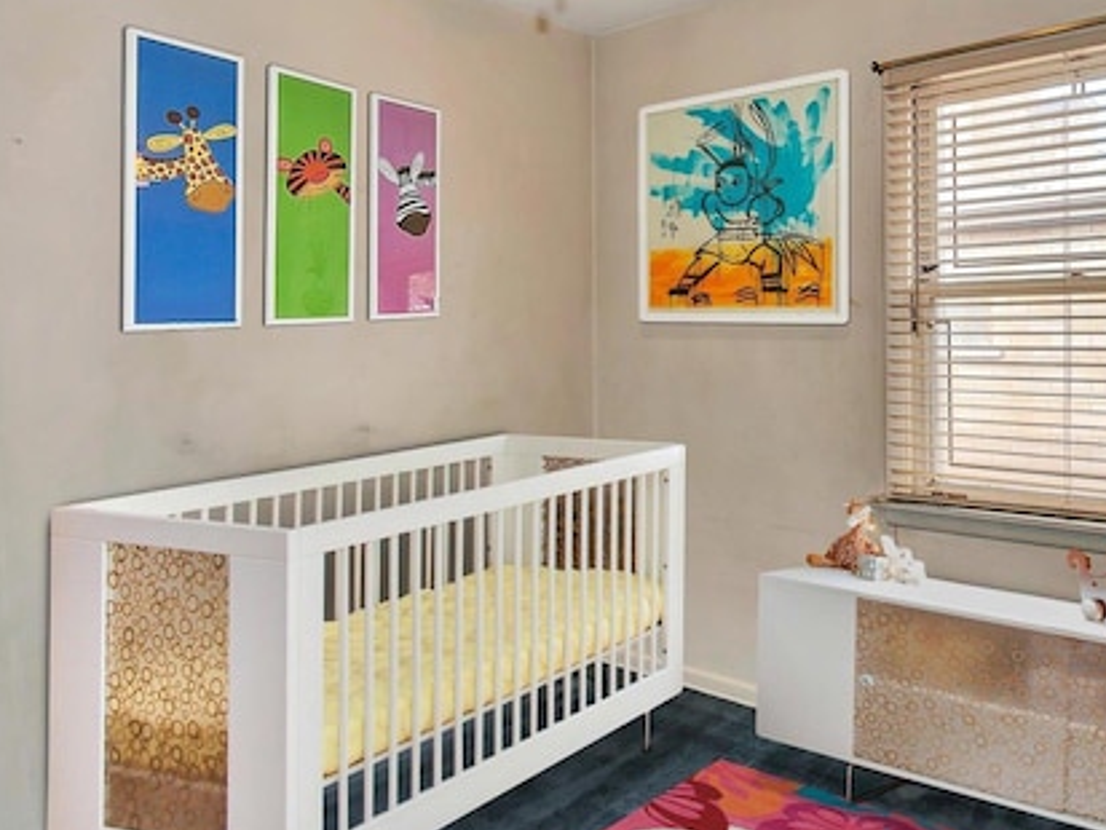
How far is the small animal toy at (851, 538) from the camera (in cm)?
272.9
